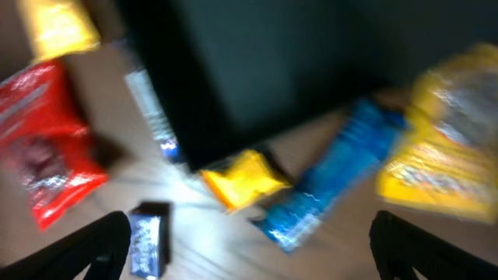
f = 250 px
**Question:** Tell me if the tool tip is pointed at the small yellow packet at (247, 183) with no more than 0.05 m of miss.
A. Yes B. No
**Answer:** B

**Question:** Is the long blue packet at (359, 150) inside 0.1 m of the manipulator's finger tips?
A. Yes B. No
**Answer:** B

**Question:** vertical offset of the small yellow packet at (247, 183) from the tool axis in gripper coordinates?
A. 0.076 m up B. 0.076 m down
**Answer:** B

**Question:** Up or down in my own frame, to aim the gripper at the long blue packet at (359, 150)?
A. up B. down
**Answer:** B

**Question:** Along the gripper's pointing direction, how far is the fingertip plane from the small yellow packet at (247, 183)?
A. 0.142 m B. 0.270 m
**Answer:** A

